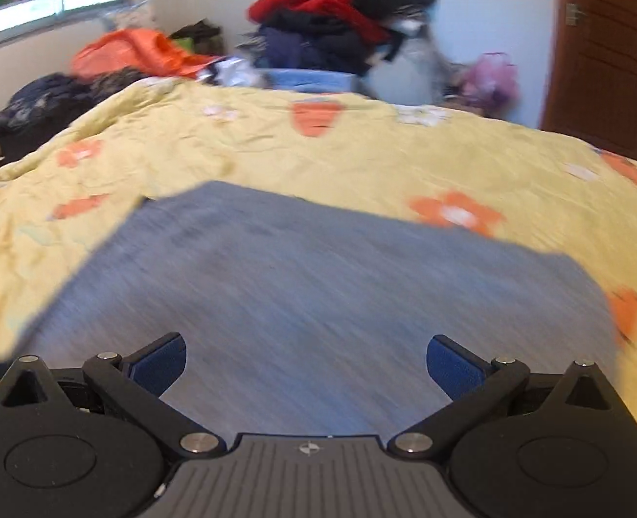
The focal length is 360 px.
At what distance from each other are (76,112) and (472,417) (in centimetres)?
85.8

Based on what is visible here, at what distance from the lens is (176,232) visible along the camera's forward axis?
0.326m

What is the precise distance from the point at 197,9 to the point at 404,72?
6.137 ft

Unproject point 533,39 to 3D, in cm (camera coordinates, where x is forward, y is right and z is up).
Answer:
(160.4, 129.8, 129.8)

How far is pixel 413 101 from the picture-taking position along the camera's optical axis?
64.29 inches

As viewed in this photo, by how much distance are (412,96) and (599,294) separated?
5.348ft

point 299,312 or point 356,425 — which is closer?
point 356,425

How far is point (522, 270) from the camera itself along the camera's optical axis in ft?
0.900

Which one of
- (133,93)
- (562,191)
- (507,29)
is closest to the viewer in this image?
(562,191)

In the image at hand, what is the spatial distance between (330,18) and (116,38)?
98.2 centimetres

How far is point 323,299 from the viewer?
0.855ft

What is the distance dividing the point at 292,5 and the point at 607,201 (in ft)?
5.335

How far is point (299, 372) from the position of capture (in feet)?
0.702

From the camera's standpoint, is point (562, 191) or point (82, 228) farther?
point (562, 191)

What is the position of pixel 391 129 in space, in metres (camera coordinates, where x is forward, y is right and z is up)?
(0.535, 0.114, 0.200)

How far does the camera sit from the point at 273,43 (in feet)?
4.829

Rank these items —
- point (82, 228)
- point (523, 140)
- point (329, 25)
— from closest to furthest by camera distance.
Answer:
point (82, 228)
point (523, 140)
point (329, 25)

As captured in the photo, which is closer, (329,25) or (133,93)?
(133,93)

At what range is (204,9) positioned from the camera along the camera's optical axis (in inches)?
89.30

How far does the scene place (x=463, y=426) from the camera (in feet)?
0.208

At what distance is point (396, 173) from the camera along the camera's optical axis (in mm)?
429

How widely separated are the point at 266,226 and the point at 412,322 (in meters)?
0.161

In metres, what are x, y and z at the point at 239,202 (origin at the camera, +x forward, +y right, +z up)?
(0.361, -0.080, 0.057)
